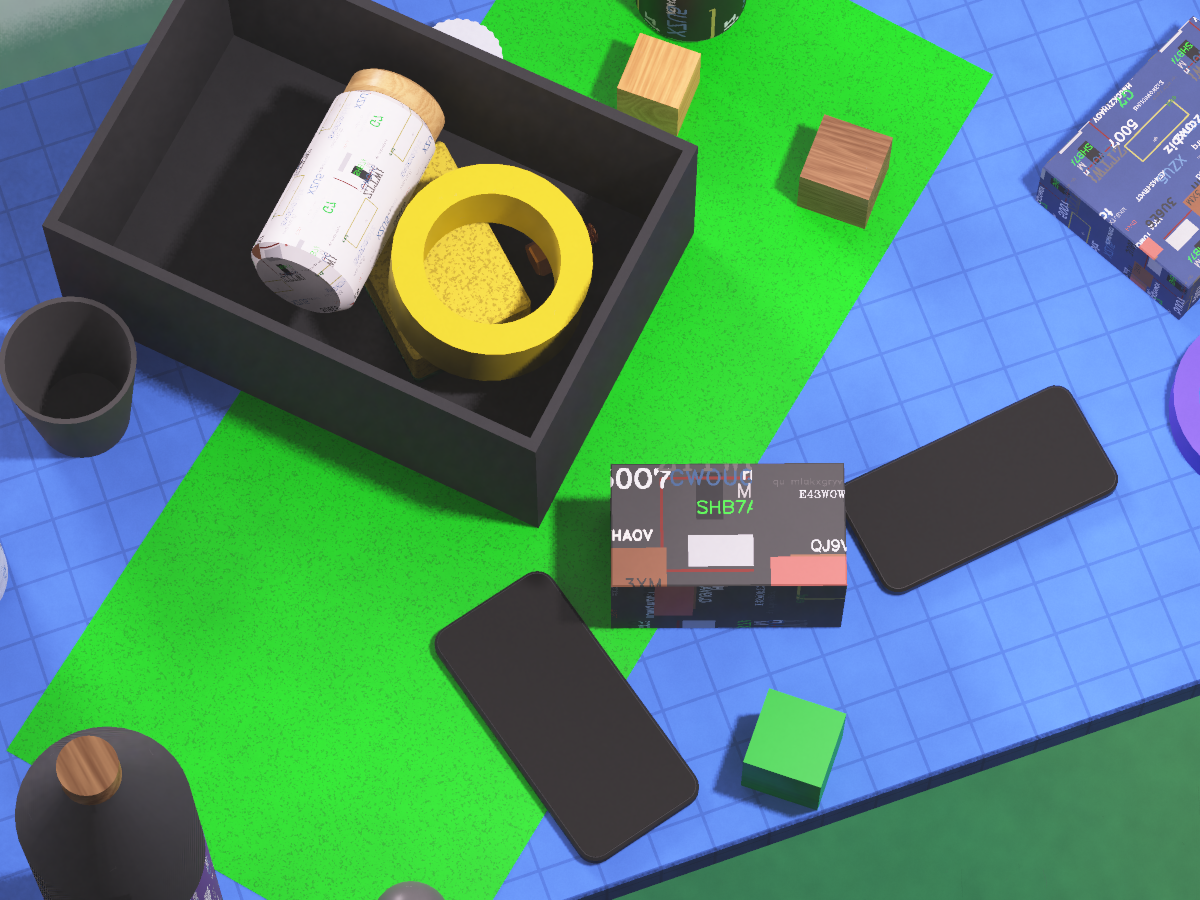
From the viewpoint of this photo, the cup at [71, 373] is 2.60 m away.
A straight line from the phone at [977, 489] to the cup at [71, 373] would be 0.51 m long.
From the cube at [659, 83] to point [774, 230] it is 0.11 m.
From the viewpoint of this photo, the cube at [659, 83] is 2.63 m away.
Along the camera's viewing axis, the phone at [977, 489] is 2.57 m out.
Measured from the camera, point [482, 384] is 2.60 m away.
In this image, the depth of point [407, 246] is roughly 2.53 m.
